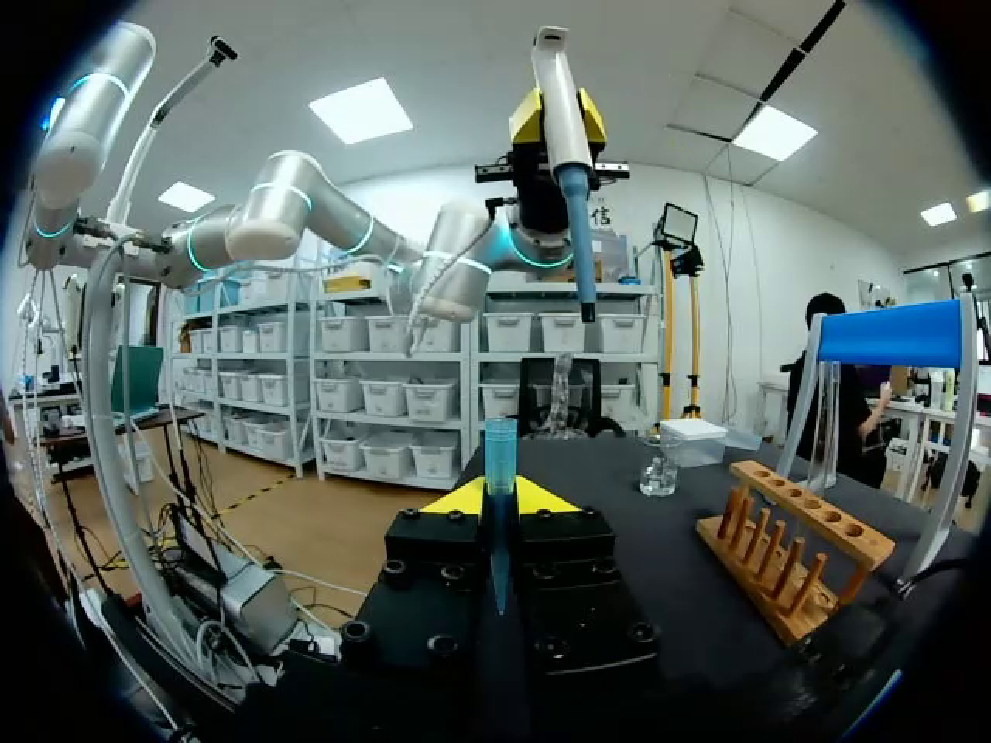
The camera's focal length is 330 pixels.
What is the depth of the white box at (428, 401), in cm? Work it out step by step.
Real size ≈ 29.6 cm
Edge pixels: (406, 401), (454, 401)
Size in pixels = 454 − 406 = 48 px
Depth = focal length × real size ÷ size in pixels = 330 × 29.6 ÷ 48 = 203.5 cm
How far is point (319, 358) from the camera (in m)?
2.043
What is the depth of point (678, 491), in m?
0.420
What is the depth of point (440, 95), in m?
1.583
